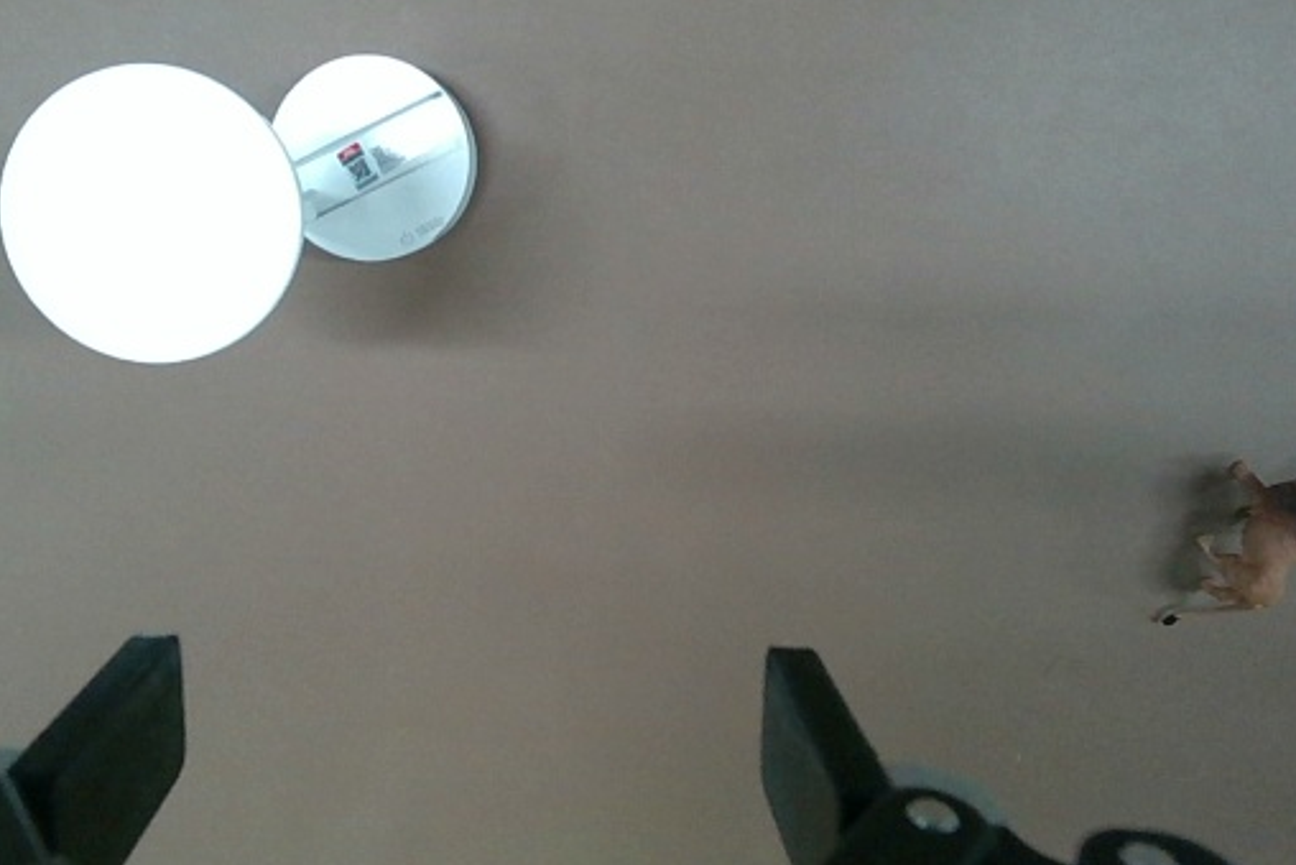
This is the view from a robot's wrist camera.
**What does the white round-headed lamp located at 151,197 measure across? Report lengths in centimeters. Leave out the unit.**
11.5

**Which has more distance from the camera: the white round-headed lamp located at 151,197 or the small reddish-brown lion statue?**
small reddish-brown lion statue

**How much distance lies between the white round-headed lamp located at 151,197 and the small reddish-brown lion statue located at 1289,516, point to point? Report lengths in centimeters. Leave out the unit.**
61.8

